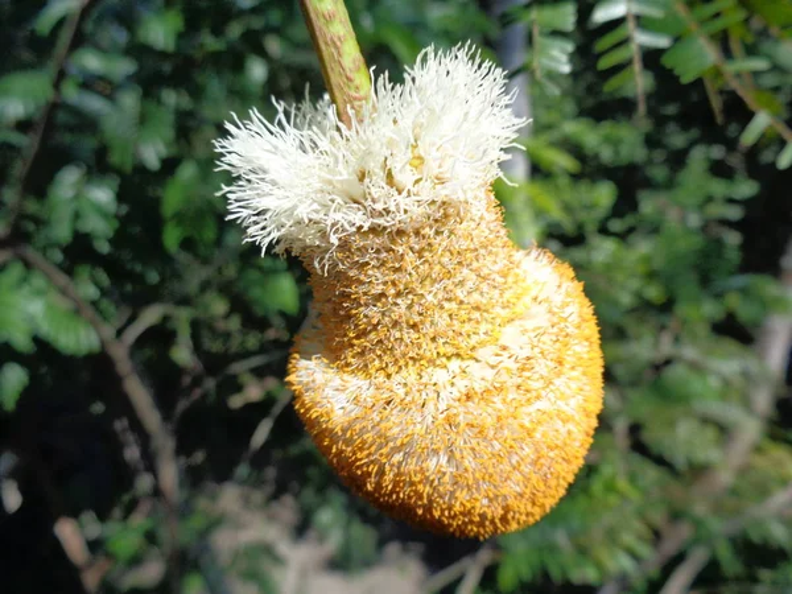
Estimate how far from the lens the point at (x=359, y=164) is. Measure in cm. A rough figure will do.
roughly 12 cm
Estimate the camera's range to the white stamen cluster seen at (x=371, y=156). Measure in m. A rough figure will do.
roughly 0.12 m
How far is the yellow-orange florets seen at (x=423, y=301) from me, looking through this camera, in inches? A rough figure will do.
roughly 5 in
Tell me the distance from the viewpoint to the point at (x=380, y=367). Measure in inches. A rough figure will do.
roughly 5 in
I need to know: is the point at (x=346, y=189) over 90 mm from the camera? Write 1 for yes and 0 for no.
1
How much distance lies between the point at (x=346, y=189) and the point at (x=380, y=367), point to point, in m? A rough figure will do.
roughly 0.03 m
